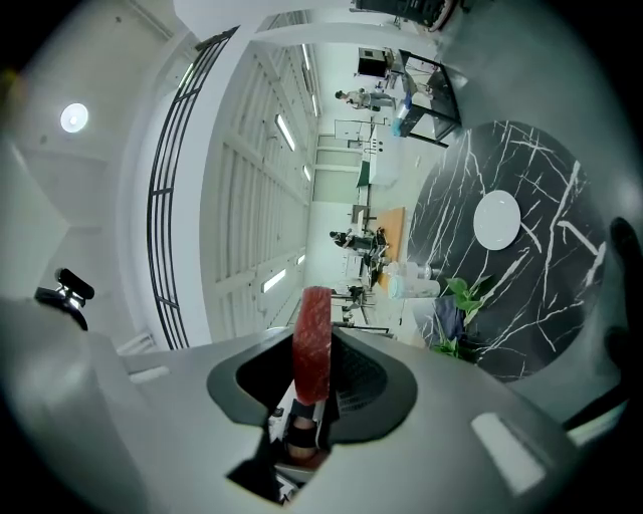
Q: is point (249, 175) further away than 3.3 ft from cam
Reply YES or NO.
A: YES
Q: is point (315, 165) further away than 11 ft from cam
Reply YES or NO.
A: YES
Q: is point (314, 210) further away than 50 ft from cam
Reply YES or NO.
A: NO
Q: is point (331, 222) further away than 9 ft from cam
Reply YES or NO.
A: YES
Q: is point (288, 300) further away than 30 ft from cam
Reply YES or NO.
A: NO
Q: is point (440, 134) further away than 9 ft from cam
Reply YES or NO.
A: NO
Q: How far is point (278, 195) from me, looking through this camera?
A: 12.1 ft
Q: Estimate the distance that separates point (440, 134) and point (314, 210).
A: 18.2 ft
